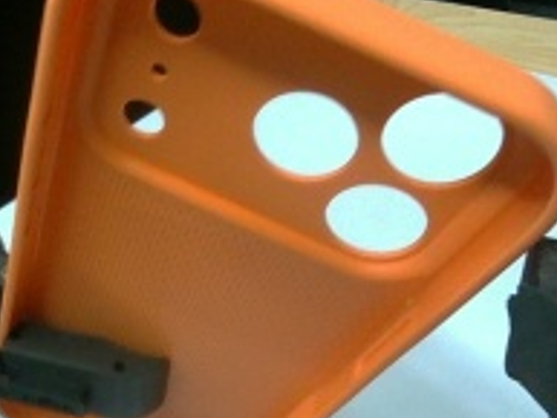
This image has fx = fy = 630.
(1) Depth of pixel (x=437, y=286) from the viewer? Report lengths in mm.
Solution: It's about 116 mm away.
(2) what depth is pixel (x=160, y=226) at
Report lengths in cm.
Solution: 12.3 cm, roughly.
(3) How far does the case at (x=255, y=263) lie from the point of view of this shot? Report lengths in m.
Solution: Looks like 0.124 m.
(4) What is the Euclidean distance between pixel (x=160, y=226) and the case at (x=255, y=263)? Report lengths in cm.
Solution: 2.0 cm or so.
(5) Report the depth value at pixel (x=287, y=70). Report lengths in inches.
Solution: I'd estimate 3.9 in.
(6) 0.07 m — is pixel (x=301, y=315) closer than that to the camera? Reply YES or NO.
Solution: NO
